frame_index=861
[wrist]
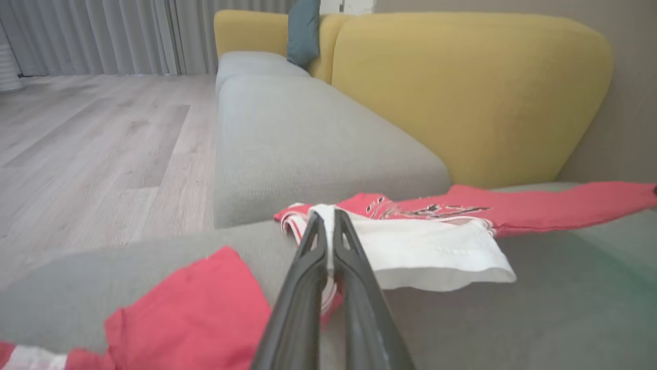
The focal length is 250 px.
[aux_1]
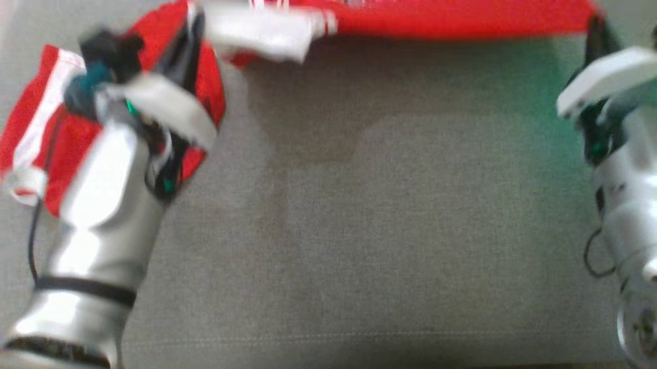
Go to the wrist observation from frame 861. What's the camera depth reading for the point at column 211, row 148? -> It's about 53.1 inches away.
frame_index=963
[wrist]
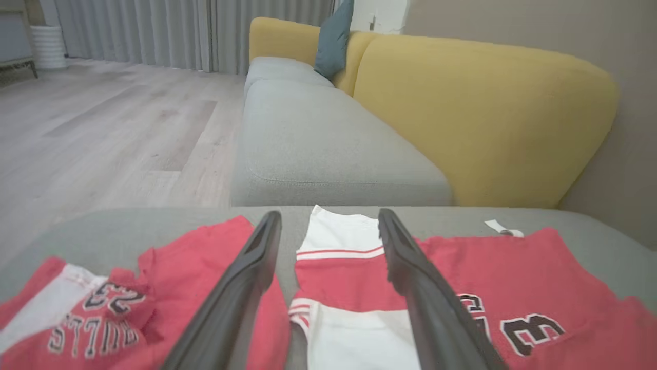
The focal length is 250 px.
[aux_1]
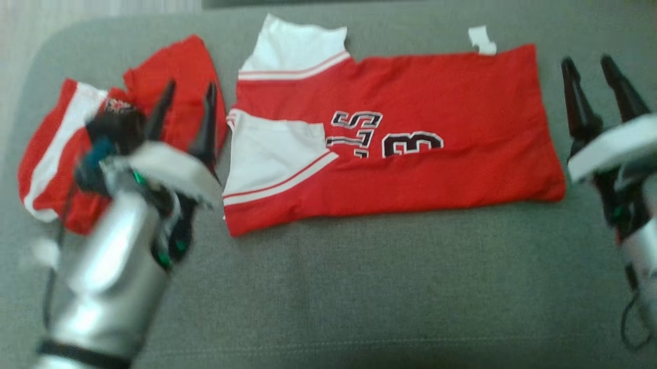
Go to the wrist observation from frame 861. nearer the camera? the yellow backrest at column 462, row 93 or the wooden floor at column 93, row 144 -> the yellow backrest
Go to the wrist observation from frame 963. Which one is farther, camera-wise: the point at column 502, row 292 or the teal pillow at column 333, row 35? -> The teal pillow at column 333, row 35 sits farther back.
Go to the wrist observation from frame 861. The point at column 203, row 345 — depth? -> 7.2 inches or so.
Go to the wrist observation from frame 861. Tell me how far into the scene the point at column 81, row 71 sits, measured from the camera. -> I'd estimate 101.7 inches.
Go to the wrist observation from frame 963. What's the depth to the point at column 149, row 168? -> That's 42.3 inches.
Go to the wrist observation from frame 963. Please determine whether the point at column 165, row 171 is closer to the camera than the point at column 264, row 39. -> Yes
